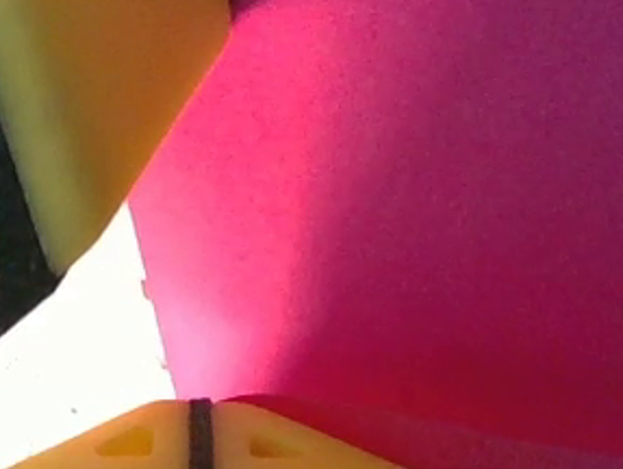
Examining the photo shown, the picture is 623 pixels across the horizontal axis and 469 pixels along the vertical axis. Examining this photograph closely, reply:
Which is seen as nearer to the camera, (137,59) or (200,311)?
(137,59)

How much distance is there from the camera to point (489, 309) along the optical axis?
0.311 feet

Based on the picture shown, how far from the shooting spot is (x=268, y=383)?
0.378ft

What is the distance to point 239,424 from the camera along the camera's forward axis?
85 millimetres

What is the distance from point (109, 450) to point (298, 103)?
43 millimetres

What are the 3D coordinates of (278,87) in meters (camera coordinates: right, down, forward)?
(-0.004, -0.017, 0.097)

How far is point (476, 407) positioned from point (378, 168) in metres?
0.029

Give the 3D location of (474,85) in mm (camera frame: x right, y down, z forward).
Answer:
(16, -15, 86)

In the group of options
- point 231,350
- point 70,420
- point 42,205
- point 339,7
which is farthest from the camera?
point 70,420

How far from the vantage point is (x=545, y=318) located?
0.092m

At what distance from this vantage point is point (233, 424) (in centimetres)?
8.5

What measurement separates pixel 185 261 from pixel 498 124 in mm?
48

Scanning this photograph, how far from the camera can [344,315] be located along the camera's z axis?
0.105m

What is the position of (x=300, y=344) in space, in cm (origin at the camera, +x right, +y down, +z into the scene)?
(-0.2, 1.4, 11.0)

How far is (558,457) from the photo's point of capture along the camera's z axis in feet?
0.321

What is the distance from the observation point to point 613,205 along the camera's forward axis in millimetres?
84

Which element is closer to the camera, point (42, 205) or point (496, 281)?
point (42, 205)

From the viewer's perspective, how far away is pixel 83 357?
5.29 inches

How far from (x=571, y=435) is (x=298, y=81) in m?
0.047

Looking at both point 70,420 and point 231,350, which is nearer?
point 231,350

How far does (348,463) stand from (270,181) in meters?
0.037

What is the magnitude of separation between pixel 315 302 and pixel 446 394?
0.018 m

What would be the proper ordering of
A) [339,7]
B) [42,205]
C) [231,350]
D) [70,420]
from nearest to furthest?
[42,205] < [339,7] < [231,350] < [70,420]
